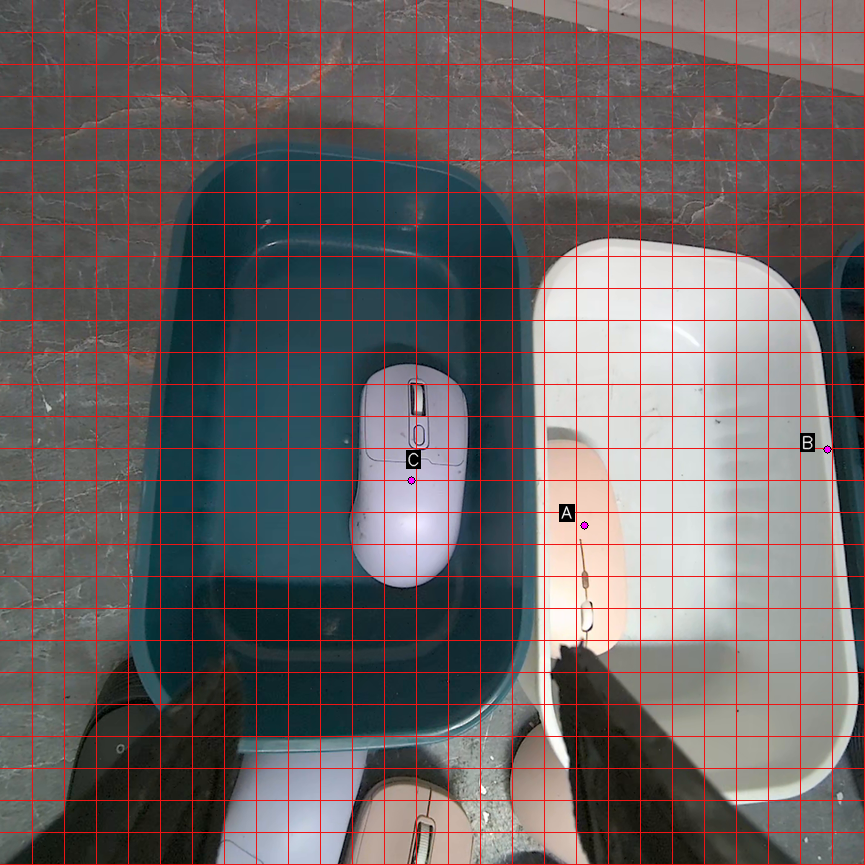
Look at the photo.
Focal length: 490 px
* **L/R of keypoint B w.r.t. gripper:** right
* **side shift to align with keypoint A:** right by 0.098 meters
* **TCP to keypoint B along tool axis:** 0.148 meters
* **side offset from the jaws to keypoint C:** right by 0.005 meters
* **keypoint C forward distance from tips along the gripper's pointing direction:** 0.136 meters
